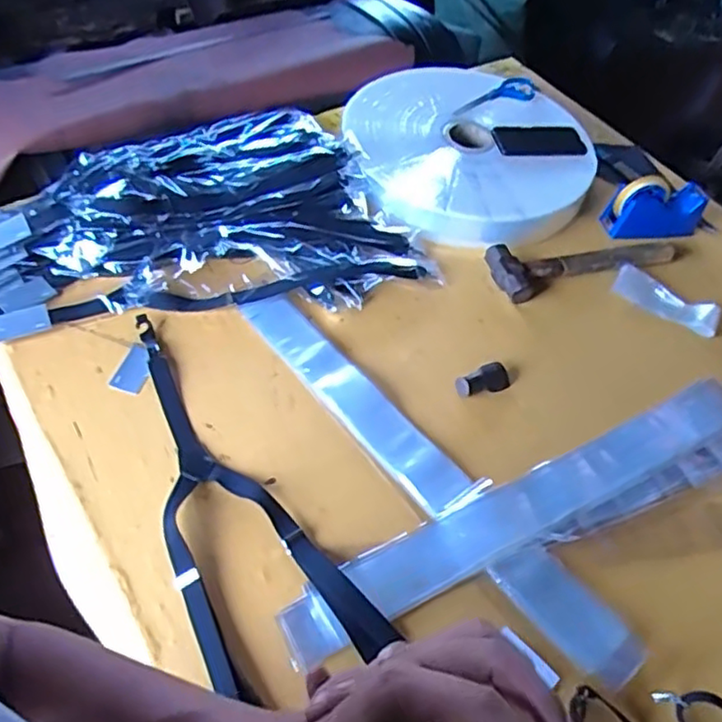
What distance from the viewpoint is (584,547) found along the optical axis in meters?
0.745

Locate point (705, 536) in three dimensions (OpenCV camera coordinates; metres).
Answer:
(0.412, 0.210, 0.774)

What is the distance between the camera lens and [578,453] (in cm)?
82.8

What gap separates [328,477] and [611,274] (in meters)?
0.566

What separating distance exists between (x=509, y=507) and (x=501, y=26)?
166.5 centimetres

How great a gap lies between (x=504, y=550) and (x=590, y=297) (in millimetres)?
452

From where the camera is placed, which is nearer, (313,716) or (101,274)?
(313,716)

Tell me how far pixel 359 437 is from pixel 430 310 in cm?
24.1

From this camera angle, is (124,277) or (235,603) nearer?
(235,603)

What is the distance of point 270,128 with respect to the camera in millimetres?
1109

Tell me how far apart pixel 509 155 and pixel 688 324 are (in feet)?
1.312

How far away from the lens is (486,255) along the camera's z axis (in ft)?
3.355

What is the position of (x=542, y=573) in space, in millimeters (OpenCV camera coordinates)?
(202, 237, 720)

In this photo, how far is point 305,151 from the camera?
104.7cm

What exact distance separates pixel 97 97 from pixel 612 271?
36.74 inches

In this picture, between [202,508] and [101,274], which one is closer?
[202,508]

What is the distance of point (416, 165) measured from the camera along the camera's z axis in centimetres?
109.1

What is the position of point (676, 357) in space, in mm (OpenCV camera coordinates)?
(454, -5, 933)

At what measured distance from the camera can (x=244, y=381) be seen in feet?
2.788

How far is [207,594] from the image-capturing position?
0.693 m

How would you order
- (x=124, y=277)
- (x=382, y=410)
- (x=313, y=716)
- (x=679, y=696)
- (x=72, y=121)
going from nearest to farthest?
(x=313, y=716)
(x=679, y=696)
(x=382, y=410)
(x=124, y=277)
(x=72, y=121)

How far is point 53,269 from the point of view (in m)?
0.924

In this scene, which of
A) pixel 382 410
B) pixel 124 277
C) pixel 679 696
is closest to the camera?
pixel 679 696
